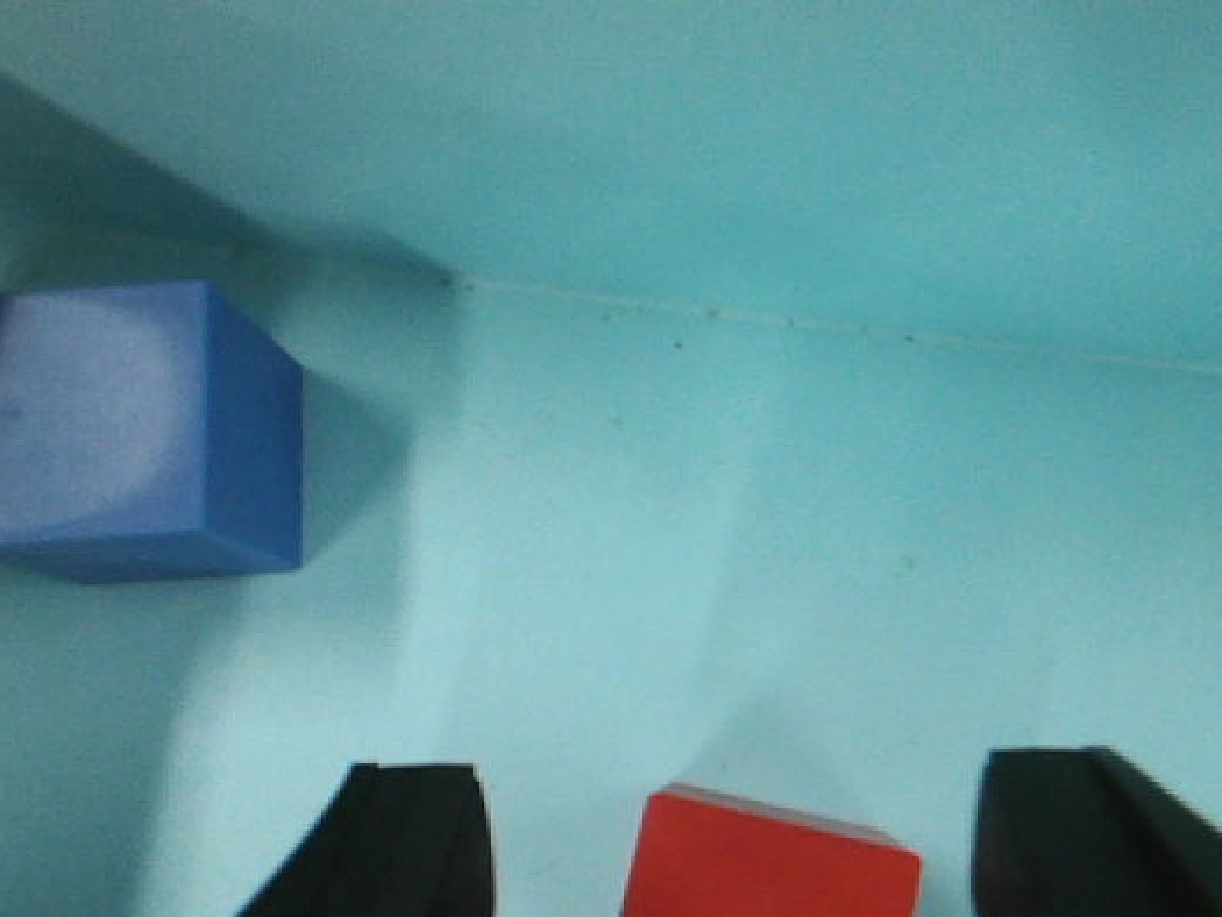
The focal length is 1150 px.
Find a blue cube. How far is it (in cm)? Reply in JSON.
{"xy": [138, 408], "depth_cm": 16.0}
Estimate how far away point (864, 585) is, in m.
0.193
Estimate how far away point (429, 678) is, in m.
0.188
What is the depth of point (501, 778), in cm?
18.5
